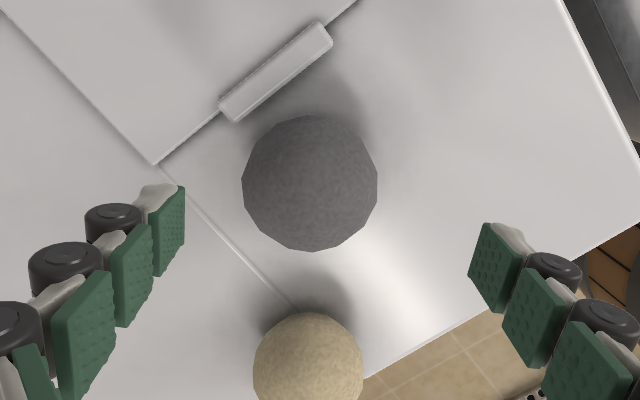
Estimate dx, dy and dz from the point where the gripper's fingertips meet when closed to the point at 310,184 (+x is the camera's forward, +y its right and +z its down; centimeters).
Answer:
(4.2, -0.9, -2.1)

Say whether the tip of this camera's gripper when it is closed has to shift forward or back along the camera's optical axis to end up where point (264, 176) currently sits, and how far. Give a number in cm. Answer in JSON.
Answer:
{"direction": "forward", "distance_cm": 4.8}

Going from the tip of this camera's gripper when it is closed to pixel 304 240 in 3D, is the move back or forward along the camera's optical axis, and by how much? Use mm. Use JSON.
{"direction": "forward", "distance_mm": 56}

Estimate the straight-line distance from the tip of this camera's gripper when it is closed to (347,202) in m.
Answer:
0.051

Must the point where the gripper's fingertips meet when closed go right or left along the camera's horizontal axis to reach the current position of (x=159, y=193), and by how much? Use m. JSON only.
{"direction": "left", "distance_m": 0.055}

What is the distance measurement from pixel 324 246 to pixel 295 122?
62 mm

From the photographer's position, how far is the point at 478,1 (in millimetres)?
224

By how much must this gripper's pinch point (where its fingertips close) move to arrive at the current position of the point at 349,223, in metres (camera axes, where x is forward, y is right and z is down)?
(0.055, 0.009, -0.003)

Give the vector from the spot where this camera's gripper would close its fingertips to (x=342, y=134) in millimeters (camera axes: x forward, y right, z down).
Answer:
(56, 6, -45)

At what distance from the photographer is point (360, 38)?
0.230m

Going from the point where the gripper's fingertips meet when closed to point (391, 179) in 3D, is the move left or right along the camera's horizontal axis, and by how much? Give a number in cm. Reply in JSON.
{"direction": "right", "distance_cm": 3.9}

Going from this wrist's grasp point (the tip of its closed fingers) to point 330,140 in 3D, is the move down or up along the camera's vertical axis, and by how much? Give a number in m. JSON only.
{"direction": "up", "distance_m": 0.041}

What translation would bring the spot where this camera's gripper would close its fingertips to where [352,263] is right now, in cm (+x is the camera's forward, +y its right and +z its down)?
(13.5, 1.7, 2.8)

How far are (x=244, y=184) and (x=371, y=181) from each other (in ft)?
0.204

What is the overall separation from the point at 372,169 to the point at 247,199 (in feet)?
0.208

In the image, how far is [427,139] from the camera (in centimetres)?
25.2

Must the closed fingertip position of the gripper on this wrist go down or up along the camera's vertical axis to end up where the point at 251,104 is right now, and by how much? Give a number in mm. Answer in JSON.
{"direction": "up", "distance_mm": 65}

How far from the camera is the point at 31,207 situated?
10.43 inches

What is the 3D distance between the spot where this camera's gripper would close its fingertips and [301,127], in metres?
0.073

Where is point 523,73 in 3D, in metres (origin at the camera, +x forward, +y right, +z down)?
(0.238, 0.113, -0.070)
